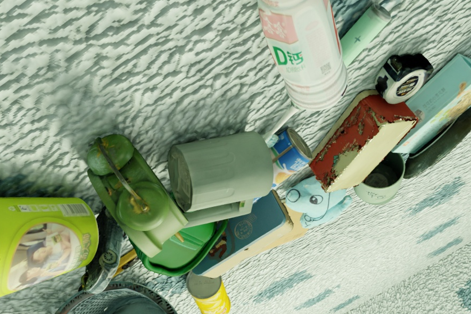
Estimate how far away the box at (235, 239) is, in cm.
76.1
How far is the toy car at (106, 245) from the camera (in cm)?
57.9
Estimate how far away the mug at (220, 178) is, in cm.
59.5
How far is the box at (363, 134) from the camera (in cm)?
72.3
